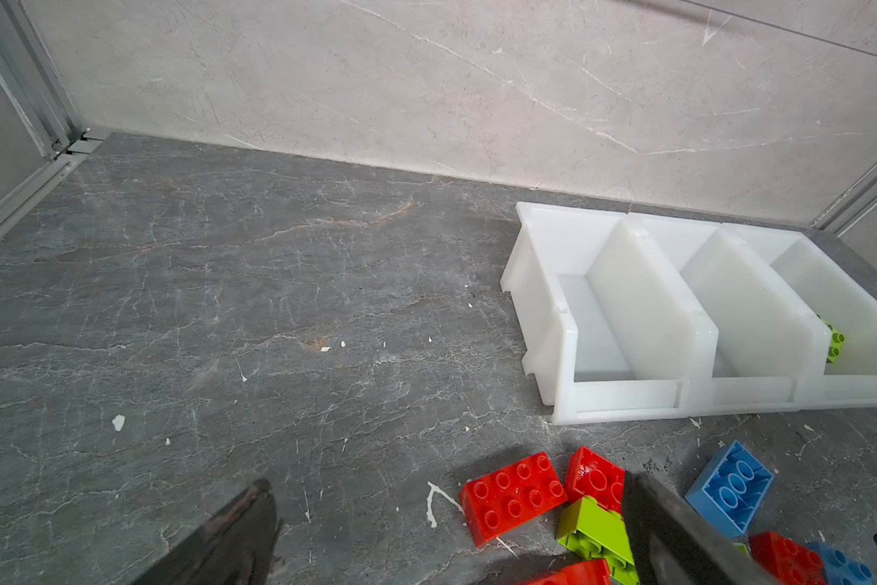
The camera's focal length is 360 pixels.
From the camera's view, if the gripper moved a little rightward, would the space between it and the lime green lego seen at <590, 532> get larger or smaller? Smaller.
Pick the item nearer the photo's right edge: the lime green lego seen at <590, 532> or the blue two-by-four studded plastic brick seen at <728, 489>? The blue two-by-four studded plastic brick.
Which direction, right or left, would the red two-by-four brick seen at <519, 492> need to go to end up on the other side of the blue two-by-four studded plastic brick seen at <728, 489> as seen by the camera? Right.
